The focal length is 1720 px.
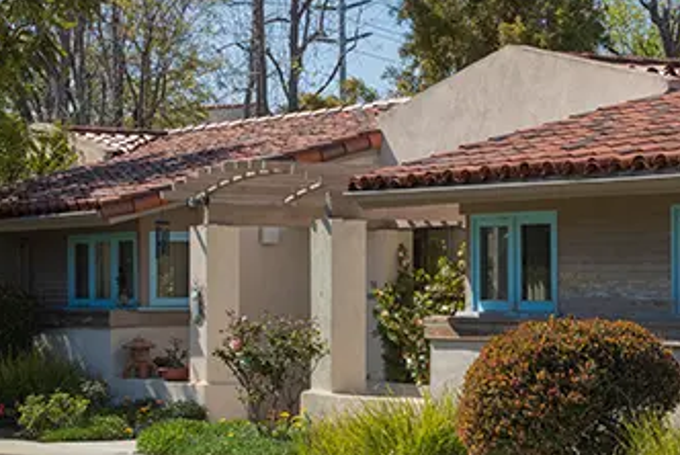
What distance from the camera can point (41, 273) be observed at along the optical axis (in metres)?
27.4

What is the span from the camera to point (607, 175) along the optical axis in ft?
52.9

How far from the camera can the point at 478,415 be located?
48.1 feet

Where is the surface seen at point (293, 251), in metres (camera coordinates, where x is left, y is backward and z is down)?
(0.68, -25.18, 0.35)

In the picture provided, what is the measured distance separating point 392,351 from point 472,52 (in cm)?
1508

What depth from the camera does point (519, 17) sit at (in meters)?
36.2

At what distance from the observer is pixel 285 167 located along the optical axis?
21294 millimetres

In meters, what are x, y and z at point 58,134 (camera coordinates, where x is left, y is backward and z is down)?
(5.12, -31.19, -1.70)

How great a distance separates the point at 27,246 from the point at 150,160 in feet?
8.64

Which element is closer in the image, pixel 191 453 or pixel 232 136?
pixel 191 453

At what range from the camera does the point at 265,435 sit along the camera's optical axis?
18801 millimetres

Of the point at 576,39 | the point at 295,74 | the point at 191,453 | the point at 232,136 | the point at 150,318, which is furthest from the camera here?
the point at 295,74

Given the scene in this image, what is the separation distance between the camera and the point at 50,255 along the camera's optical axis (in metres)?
27.1

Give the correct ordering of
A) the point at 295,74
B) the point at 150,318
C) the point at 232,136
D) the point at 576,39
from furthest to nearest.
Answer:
the point at 295,74
the point at 576,39
the point at 232,136
the point at 150,318

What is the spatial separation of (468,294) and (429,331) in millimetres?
782

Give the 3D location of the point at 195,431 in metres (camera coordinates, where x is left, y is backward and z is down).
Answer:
(1.65, -19.50, 2.32)

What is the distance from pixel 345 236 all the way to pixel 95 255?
6836 millimetres

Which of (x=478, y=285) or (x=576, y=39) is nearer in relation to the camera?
(x=478, y=285)

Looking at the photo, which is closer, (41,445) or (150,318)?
(41,445)

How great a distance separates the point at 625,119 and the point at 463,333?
3.00m

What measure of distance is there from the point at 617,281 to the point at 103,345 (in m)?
9.15

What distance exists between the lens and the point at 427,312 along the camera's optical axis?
2166 cm

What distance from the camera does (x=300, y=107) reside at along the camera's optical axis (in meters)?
47.6
